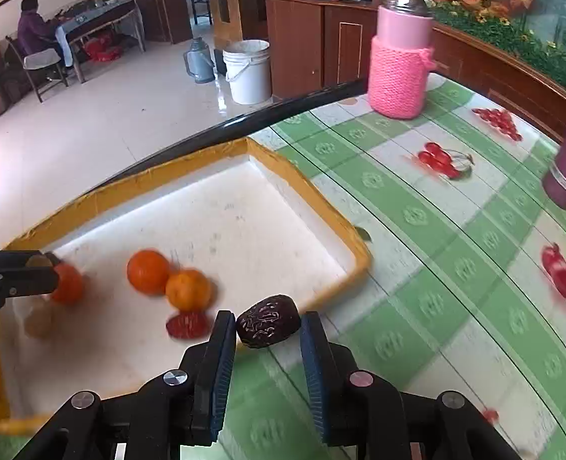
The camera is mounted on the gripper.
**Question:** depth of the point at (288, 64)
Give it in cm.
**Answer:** Close to 148.1 centimeters.

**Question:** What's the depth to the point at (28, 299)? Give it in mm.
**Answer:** Looks like 185 millimeters.

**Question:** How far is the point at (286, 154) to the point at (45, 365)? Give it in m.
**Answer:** That's roughly 0.311 meters.

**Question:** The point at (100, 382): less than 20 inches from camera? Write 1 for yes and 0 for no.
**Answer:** 1

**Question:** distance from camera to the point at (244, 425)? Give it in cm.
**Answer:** 16.5 centimeters, roughly.

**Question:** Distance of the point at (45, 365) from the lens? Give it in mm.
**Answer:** I'd estimate 176 millimeters.

